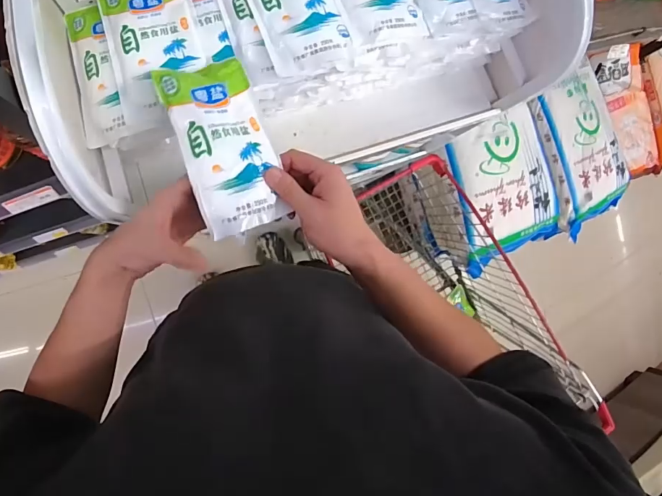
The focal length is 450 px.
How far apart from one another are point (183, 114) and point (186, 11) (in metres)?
0.15

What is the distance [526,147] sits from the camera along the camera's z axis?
3.731 ft

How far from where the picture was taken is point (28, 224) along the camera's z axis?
88.7 cm

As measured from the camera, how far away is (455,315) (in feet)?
1.56

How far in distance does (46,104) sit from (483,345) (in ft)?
1.65

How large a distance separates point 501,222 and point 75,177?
107.5 cm

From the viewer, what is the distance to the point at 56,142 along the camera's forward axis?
304mm

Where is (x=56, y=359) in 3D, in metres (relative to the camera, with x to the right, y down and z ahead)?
(-0.276, 0.125, 0.389)

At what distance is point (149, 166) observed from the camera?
1.880 feet

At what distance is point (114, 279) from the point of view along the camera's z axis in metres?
0.41

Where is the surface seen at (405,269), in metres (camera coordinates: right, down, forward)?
(0.079, 0.023, 0.467)

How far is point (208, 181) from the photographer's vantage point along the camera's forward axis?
1.369 ft

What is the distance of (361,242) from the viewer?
44.9 cm

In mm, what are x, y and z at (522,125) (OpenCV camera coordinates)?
(552, -317, 1131)

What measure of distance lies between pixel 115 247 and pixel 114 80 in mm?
191

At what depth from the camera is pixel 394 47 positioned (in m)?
0.50
